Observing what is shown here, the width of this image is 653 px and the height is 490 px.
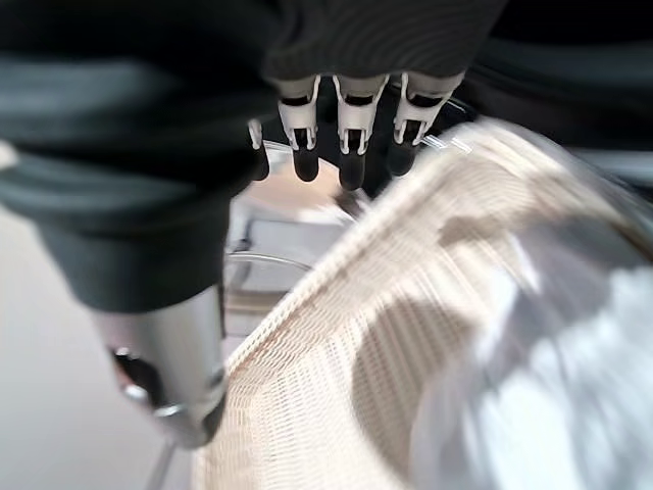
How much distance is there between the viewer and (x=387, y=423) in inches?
10.98

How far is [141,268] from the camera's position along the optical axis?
61 mm

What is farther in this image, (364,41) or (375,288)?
(375,288)

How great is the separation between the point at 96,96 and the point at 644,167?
13.43 inches

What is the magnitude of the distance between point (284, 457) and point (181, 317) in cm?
32.4

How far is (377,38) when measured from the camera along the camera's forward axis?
62 millimetres

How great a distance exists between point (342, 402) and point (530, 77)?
317mm

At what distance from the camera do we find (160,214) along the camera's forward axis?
0.186 feet

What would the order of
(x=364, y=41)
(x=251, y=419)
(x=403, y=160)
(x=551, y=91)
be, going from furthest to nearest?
(x=251, y=419), (x=551, y=91), (x=403, y=160), (x=364, y=41)

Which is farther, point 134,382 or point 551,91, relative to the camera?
point 551,91

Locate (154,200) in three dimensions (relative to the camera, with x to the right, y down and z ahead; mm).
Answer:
(-27, -10, 55)

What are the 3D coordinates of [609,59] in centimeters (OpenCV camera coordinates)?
(20.8, -14.0, 22.0)

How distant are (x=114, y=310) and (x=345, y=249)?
0.215m

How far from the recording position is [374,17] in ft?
0.189

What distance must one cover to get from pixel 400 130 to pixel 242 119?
0.110 meters

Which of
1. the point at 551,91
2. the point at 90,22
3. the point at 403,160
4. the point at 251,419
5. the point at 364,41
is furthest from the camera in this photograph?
the point at 251,419

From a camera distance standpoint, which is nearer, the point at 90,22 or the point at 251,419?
the point at 90,22

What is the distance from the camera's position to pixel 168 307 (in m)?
0.068

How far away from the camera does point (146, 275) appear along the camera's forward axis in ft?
0.204

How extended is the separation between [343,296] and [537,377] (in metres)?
0.153

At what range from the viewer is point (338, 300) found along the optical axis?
0.984ft

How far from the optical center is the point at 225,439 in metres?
0.364

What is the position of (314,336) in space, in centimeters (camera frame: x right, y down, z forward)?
(0.4, 7.7, 32.5)
